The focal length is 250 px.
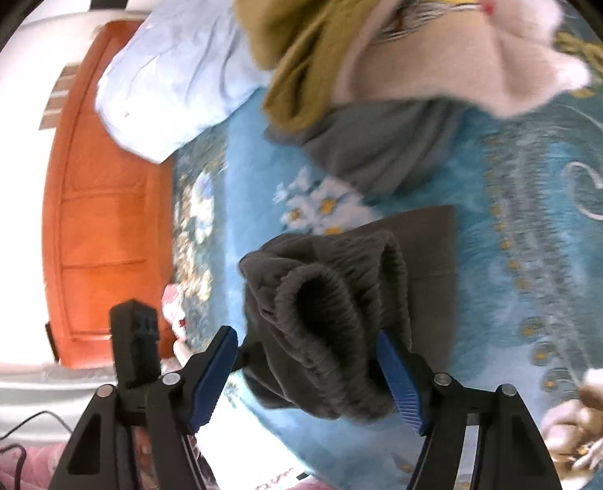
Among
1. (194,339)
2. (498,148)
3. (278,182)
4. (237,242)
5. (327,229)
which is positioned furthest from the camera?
(194,339)

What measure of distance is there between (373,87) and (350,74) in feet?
0.07

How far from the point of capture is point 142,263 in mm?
799

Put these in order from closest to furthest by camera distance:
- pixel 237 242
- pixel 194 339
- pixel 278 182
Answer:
pixel 278 182 → pixel 237 242 → pixel 194 339

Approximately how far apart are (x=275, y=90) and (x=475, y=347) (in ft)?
0.88

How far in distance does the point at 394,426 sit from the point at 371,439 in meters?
0.05

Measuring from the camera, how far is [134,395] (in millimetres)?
60

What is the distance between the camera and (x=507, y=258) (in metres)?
0.14

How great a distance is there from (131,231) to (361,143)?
90.5 cm

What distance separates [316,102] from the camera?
7.24 inches

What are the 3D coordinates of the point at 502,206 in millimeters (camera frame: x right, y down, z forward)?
(156, -33, 145)

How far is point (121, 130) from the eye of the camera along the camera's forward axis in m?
0.64

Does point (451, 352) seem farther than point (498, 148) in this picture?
Yes

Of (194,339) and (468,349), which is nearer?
(468,349)

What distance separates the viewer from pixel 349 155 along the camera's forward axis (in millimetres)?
196

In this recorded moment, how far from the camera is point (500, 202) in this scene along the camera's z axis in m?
0.15

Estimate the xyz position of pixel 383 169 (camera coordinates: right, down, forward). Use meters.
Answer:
(0.067, -0.062, 0.188)

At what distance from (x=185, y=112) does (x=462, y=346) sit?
2.281ft

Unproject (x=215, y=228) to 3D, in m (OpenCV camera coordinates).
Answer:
(-0.199, -0.041, 0.550)

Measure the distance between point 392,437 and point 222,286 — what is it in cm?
44.4

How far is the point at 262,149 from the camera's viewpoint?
40.1 centimetres

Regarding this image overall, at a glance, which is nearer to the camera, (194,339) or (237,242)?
(237,242)

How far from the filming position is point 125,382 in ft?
0.51
